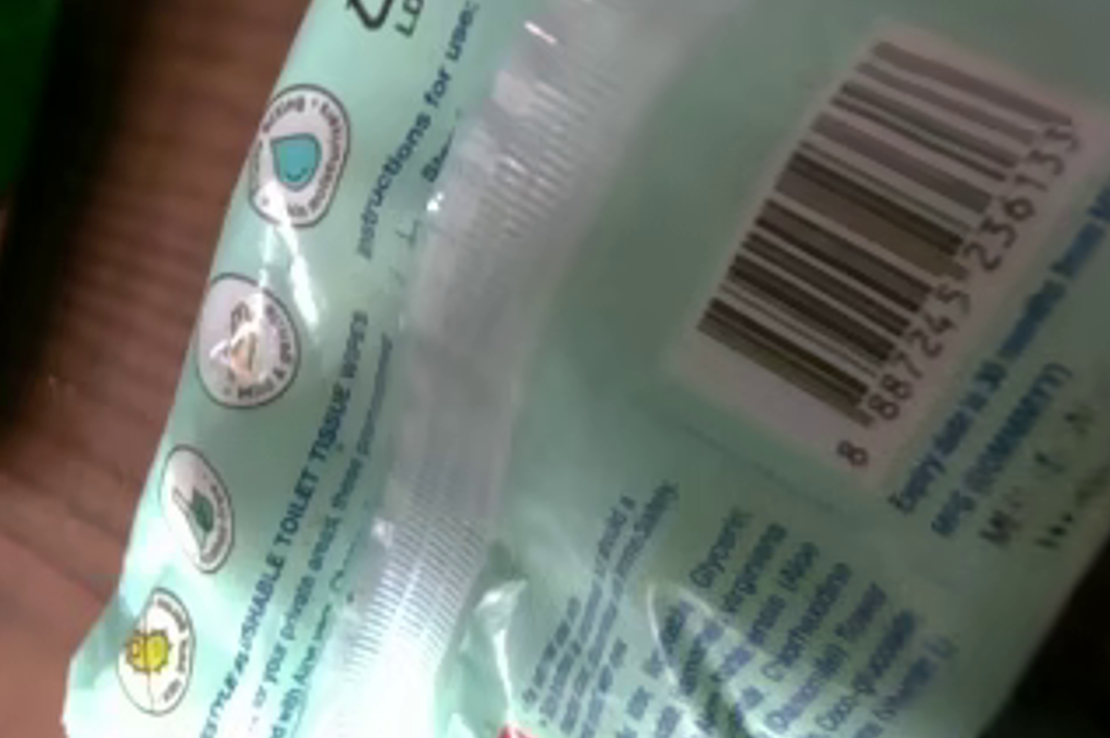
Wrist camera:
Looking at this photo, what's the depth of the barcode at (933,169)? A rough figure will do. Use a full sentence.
The barcode at (933,169) lies at roughly 7 cm from the camera.

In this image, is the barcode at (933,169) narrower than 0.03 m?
yes

